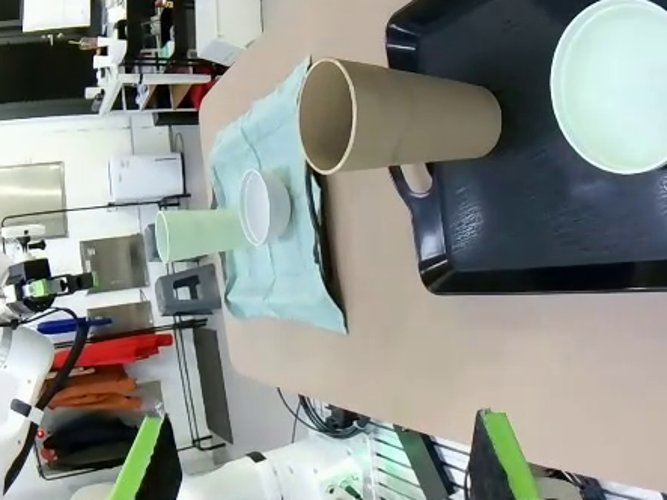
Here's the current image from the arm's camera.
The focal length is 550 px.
> From the camera's point of view, which is nearer: the point at column 279, row 247 or the point at column 88, row 137? Answer in JSON.
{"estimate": "point at column 279, row 247"}
> From the camera's point of view, which is nearer: the point at column 250, row 259 or the point at column 231, row 399? Answer in JSON.
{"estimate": "point at column 250, row 259"}
> From the camera's point of view, which is nearer: the point at column 14, row 94 or the point at column 583, row 89? Answer in JSON.
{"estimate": "point at column 583, row 89"}
